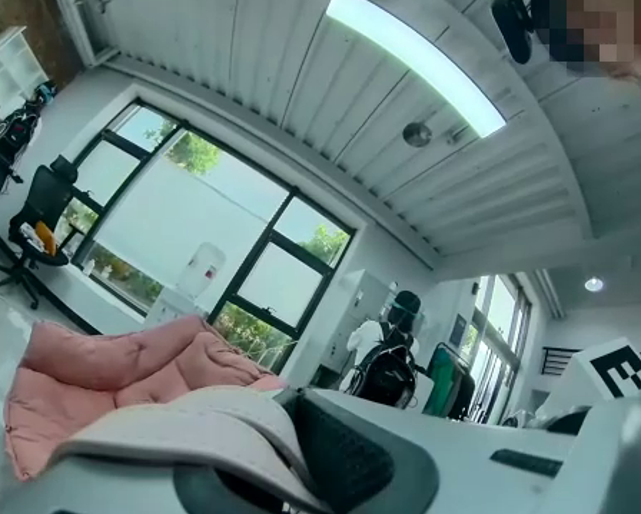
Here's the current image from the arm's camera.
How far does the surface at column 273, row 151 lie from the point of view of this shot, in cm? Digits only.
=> 236.8
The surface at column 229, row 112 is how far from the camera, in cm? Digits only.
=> 213.1
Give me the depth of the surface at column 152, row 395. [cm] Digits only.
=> 58.5
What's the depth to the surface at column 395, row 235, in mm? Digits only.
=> 2767
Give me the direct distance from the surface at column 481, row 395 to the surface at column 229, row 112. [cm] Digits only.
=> 662.1
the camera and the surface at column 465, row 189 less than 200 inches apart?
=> yes
